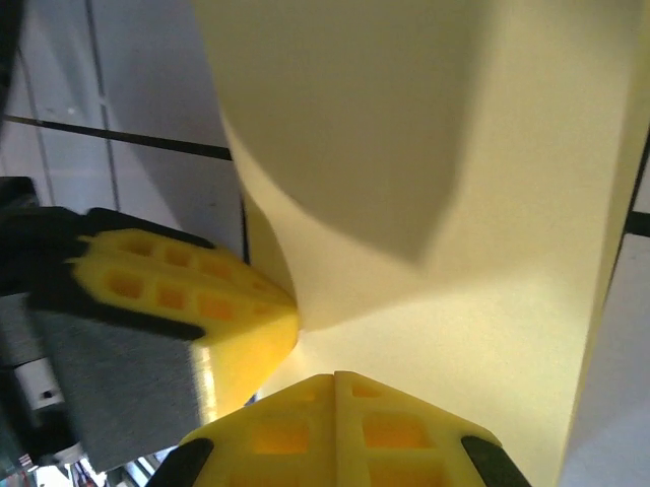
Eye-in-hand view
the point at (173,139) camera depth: 152 millimetres
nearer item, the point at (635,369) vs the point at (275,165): the point at (635,369)
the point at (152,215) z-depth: 178 millimetres
